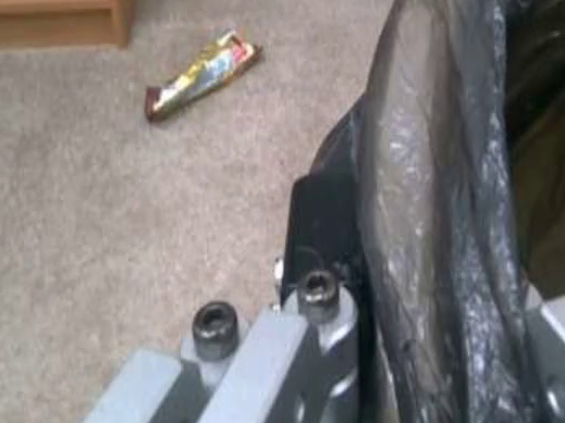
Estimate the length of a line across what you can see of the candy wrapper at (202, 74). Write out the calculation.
Physical size ≈ 18.7 cm
Endpoints: (146, 114), (247, 42)
Size in the image = sqrt((247 - 146)^2 + (114 - 42)^2) = 124 px
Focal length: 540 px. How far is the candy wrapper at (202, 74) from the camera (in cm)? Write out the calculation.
Distance from the camera = focal length * physical size / size in the image = 540 * 18.7 / 124 = 81.4 cm
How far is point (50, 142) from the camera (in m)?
0.76
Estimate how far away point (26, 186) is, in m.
0.70
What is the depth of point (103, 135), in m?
0.78
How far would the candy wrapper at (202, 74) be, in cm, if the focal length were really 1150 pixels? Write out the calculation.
Distance from the camera = focal length * physical size / size in the image = 1150 * 18.7 / 124 = 173.4 cm
